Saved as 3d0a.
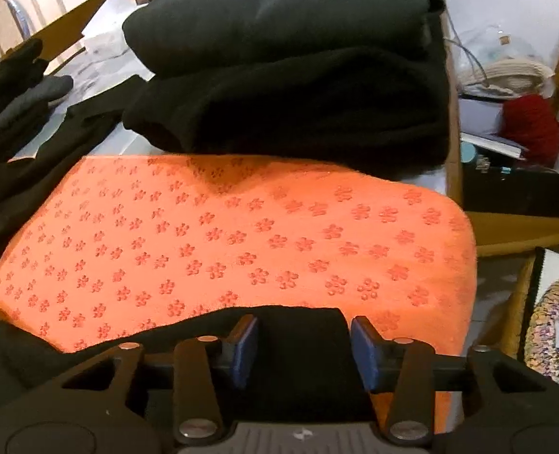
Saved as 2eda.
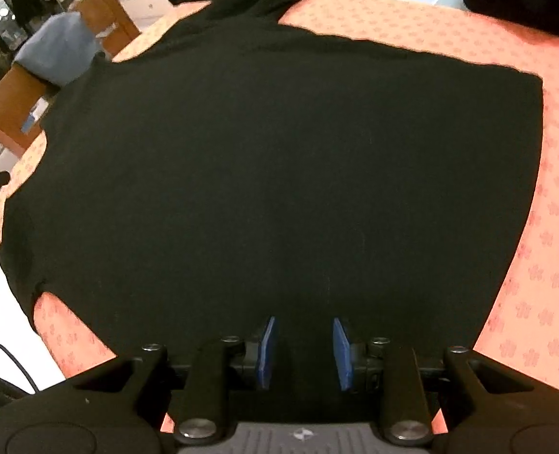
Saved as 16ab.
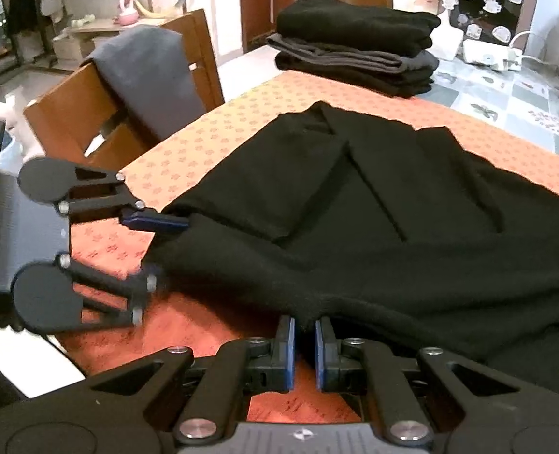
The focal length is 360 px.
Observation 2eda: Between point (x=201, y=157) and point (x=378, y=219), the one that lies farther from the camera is point (x=201, y=157).
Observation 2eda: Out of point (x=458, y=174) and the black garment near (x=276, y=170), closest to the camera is point (x=458, y=174).
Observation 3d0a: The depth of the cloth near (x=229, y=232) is 0.24 m.
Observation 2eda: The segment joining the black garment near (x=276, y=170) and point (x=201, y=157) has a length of 0.08 m.
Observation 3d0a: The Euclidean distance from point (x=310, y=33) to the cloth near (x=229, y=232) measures 0.14 m.
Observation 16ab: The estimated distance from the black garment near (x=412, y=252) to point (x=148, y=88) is 0.45 m.
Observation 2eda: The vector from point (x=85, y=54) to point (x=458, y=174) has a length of 0.70 m.
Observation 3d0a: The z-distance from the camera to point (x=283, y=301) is 0.20 m.
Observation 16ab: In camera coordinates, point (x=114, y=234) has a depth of 0.35 m.
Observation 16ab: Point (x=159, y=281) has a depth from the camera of 0.25 m.
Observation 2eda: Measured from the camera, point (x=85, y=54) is 0.58 m away.
